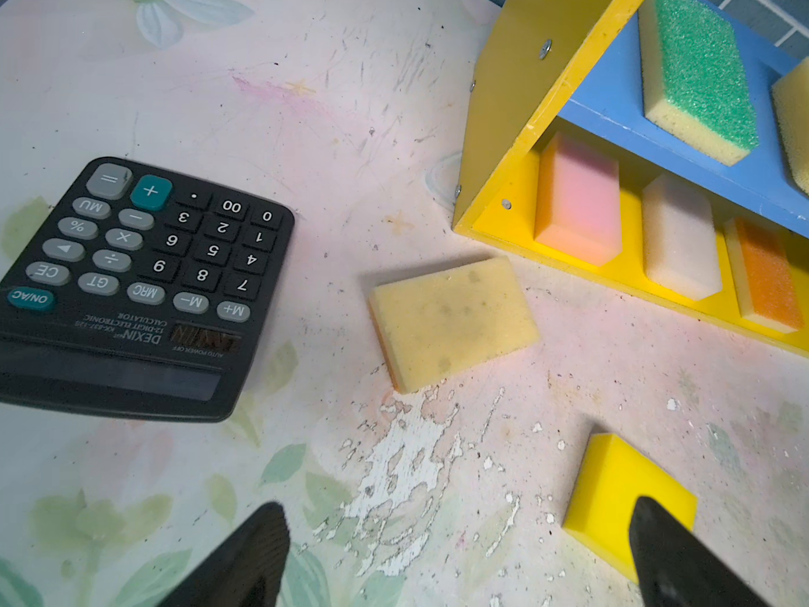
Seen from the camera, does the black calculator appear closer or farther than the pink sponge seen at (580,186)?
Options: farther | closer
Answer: closer
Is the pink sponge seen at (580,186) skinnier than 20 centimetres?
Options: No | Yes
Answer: Yes
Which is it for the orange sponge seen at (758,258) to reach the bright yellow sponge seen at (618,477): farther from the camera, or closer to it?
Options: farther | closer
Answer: closer
